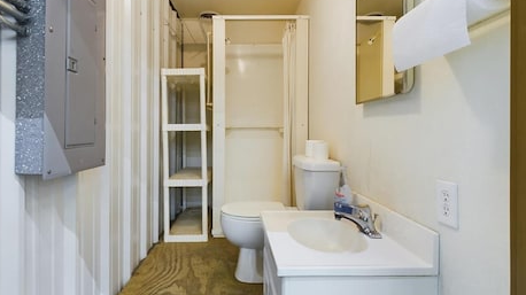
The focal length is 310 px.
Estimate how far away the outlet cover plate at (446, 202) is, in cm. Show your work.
Opposite edges: (447, 181), (448, 227)
Actual span ~ 13.4 cm
Apparent span = sqrt((448 - 447)**2 + (227 - 181)**2) = 46 px
Depth = focal length * actual span / apparent span = 310 * 13.4 / 46 = 90.3 cm
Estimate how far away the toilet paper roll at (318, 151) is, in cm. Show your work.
Opposite edges: (305, 149), (328, 149)
Actual span ~ 14.5 cm
Apparent span = 328 - 305 = 23 px
Depth = focal length * actual span / apparent span = 310 * 14.5 / 23 = 195.4 cm
